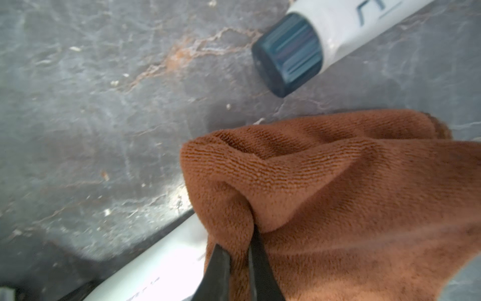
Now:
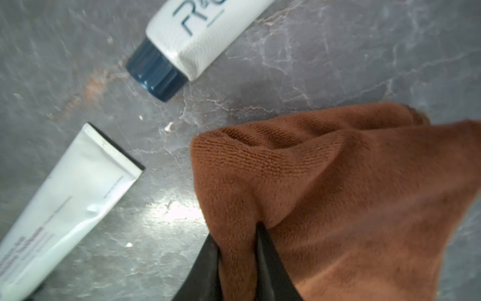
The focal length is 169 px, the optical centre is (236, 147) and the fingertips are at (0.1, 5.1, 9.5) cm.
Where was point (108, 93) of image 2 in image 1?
[195, 69]
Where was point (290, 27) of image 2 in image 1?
[424, 37]
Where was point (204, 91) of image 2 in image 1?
[309, 90]
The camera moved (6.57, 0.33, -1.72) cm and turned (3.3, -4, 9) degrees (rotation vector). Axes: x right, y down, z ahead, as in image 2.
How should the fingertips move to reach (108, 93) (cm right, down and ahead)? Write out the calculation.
Match in image 1: (195, 69)
Lens distortion: small
With the camera's turn undone = (195, 69) rotated by (-3.3, 4, -9) degrees = (198, 88)
Parallax in x = 198 − 108 = 90 px
Pixels from centre = 198 − 236 = -38 px
Depth = (focal length × move right − pixels from centre × move ahead) ÷ parallax = (169 × 6.57 − (-38) × (-1.72)) ÷ 90 = (1110.33 − 65.36) ÷ 90 = 1044.97 ÷ 90 = 11.6 cm
Right of the camera ≈ -8.8 cm
Down from the camera ≈ -3.4 cm
Offset = (right, down, depth) − fingertips = (-8.8, -3.4, 11.6) − (0.1, 5.1, 9.5) = (-8.9, -8.5, 2.1) cm
Would the fingertips close on that exact spot? no
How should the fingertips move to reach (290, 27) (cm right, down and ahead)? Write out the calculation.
Match in image 1: (424, 37)
Lens distortion: small
With the camera's turn undone = (424, 37) rotated by (-3.3, 4, -9) degrees = (423, 13)
Parallax in x = 423 − 290 = 133 px
Pixels from centre = 423 − 236 = 187 px
Depth = (focal length × move right − pixels from centre × move ahead) ÷ parallax = (169 × 6.57 − 187 × (-1.72)) ÷ 133 = (1110.33 − (-321.64)) ÷ 133 = 1431.97 ÷ 133 = 10.8 cm
Right of the camera ≈ 3.4 cm
Down from the camera ≈ -7.1 cm
Offset = (right, down, depth) − fingertips = (3.4, -7.1, 10.8) − (0.1, 5.1, 9.5) = (3.3, -12.2, 1.3) cm
Would the fingertips close on that exact spot? no
